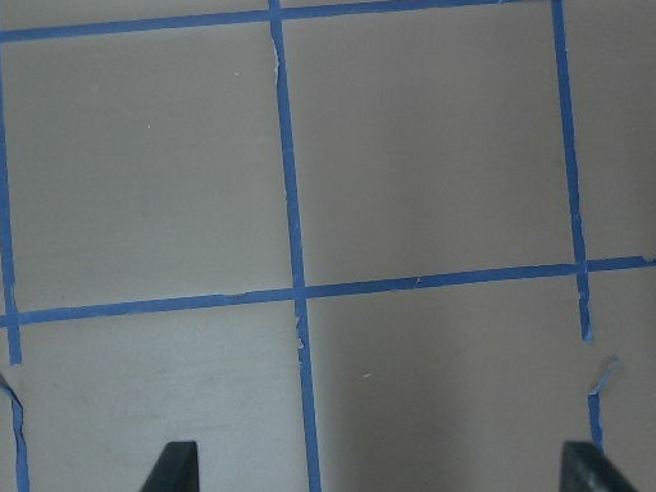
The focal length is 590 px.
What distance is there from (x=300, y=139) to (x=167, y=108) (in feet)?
0.381

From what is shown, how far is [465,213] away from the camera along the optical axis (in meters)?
0.506

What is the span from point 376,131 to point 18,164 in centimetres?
30.3

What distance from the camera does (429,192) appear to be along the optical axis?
506 mm

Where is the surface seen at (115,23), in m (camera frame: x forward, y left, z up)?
(0.504, 0.181, 0.190)

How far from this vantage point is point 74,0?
1.651 feet

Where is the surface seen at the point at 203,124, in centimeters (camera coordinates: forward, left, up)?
(50.3, 10.6, 10.3)

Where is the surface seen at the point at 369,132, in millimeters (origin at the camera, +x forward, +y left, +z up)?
(506, -36, 97)

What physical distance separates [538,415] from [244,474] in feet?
0.833

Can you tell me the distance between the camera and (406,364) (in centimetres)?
50.3

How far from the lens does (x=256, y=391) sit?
50.0 centimetres

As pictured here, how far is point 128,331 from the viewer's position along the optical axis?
1.636 ft

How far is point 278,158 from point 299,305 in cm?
12.6

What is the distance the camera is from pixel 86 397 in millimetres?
497

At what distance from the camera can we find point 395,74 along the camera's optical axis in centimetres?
50.7

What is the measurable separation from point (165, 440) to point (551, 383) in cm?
32.9

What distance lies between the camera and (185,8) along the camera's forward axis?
505 millimetres

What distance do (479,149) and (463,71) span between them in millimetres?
69
